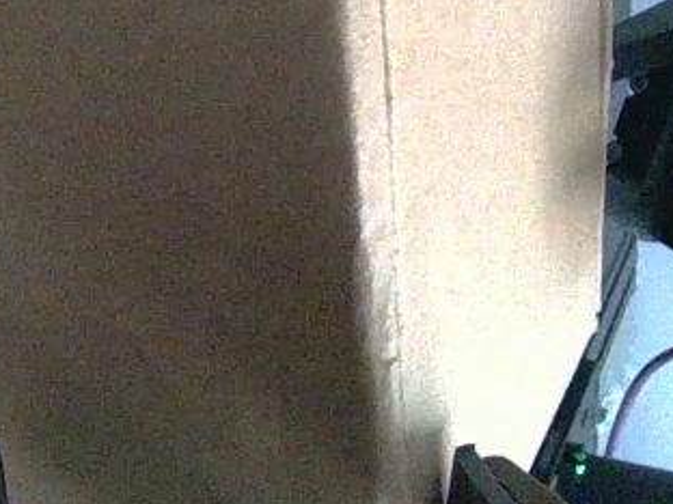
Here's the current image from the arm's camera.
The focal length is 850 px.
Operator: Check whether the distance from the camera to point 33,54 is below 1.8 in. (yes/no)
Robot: No.
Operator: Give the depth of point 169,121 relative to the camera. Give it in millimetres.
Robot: 74 mm.
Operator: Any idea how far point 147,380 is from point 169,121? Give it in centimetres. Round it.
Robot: 3 cm.
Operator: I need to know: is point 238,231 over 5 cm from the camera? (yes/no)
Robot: Yes.
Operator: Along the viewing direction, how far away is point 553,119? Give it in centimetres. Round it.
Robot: 13 cm.
